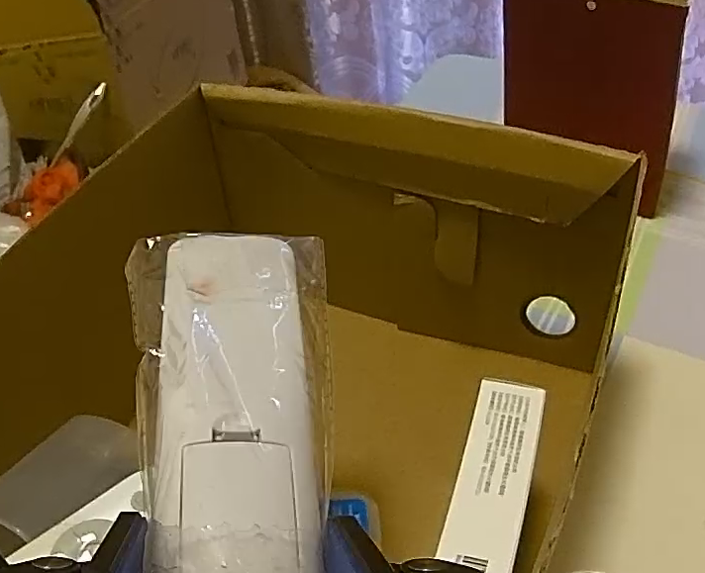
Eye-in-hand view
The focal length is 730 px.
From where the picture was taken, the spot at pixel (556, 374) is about 36.5 cm away.
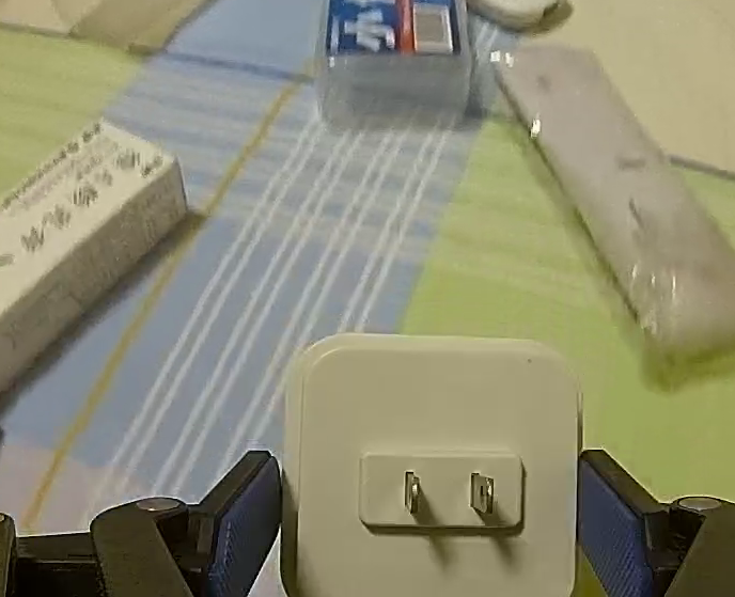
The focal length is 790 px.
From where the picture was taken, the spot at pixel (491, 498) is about 12.9 cm away.
